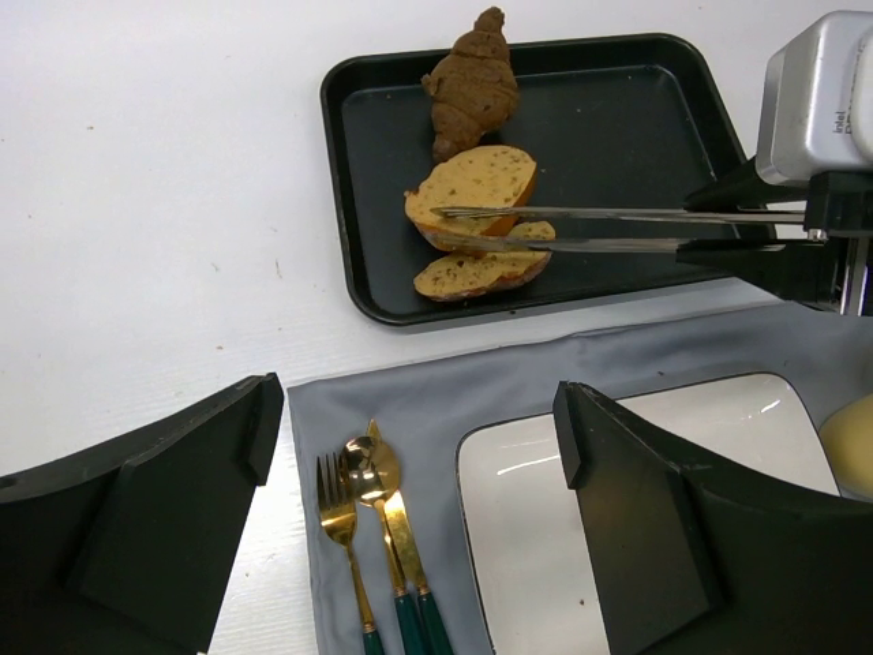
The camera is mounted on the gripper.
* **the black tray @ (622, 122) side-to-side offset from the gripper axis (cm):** right: 17
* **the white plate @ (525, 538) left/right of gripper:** right
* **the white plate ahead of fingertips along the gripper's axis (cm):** 3
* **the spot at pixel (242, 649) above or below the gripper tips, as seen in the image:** below
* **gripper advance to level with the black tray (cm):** 36
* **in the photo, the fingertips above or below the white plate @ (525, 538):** above
